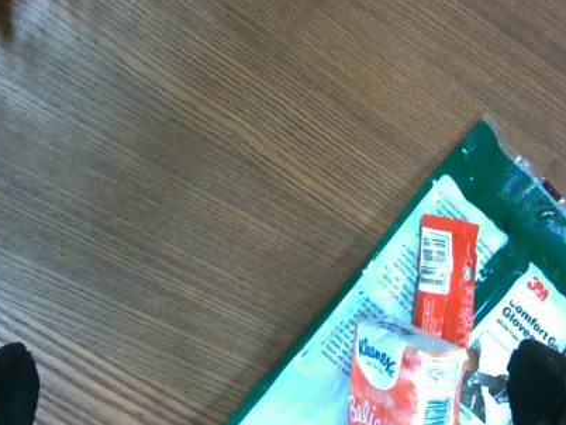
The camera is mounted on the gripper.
What's the sideways direction that gets the gripper clear of the package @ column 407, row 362? -> Left
Which sideways direction is toward the red packet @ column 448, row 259 for the gripper, left or right? -> Right
Image question: is the red packet up or down from the package? -> Up
